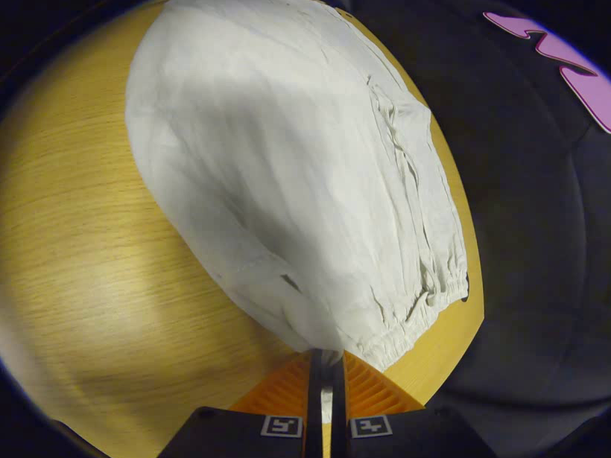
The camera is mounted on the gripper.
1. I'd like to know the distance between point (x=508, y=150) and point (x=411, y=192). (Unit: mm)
293 millimetres
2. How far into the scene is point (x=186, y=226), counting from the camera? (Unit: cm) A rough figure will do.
10 centimetres
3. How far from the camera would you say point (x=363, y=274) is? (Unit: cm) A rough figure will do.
15 centimetres
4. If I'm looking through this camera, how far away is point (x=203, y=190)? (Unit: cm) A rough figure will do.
11 centimetres
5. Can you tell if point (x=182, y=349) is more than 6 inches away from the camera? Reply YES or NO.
NO
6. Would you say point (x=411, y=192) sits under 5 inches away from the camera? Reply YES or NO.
NO
